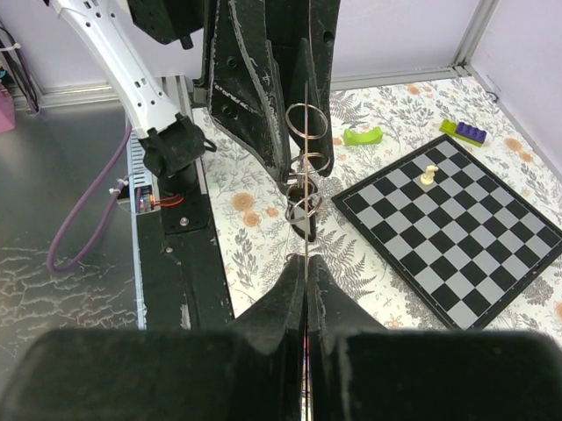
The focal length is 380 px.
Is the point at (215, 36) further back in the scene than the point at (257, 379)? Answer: Yes
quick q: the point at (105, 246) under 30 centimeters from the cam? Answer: No
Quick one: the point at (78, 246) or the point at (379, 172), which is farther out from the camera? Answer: point at (379, 172)
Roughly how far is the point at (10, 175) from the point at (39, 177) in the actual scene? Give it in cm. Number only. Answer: 4.8
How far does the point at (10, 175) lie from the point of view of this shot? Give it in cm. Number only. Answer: 68.5
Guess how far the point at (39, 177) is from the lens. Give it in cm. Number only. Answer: 68.5
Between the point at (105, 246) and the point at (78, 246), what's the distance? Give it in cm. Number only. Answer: 4.1
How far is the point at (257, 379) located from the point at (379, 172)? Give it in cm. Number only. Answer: 69.4
